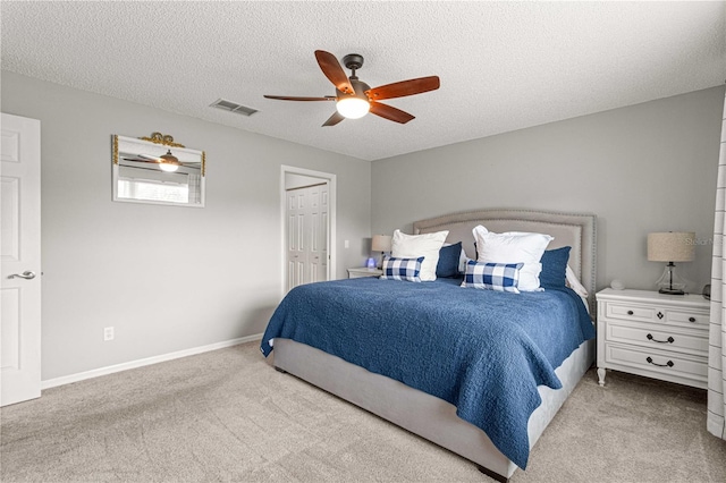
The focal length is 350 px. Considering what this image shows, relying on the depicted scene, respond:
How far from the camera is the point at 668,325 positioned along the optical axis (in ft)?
8.57

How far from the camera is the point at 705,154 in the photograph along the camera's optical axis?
9.48 feet

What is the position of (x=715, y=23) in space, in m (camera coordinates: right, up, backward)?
(2.01, 1.25, -2.02)

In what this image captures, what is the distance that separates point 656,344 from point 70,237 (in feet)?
15.6

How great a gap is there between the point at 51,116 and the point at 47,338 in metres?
1.81

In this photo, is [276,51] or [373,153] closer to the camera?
[276,51]

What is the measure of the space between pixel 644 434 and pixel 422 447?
140 cm

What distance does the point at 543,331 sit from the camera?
2143 mm

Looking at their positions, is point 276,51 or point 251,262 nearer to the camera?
point 276,51

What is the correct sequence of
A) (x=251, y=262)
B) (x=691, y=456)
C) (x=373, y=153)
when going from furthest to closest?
(x=373, y=153), (x=251, y=262), (x=691, y=456)

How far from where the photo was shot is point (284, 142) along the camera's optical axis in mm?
4504

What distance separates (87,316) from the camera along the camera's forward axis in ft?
10.0

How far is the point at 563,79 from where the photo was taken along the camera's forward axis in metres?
2.76

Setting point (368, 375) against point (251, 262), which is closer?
point (368, 375)

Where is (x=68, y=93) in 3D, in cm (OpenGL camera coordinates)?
(-246, 124, -296)

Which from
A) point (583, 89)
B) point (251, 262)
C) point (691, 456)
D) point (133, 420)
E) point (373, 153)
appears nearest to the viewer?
point (691, 456)

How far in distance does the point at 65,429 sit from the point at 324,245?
360 centimetres

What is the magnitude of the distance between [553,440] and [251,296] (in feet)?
10.8

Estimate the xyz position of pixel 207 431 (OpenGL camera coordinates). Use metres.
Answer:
(-0.97, -1.19, -2.21)

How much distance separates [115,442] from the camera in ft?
6.82

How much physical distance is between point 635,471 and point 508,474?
71 centimetres

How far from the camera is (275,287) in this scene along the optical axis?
14.6 ft

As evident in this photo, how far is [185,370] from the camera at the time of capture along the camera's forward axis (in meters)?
3.24
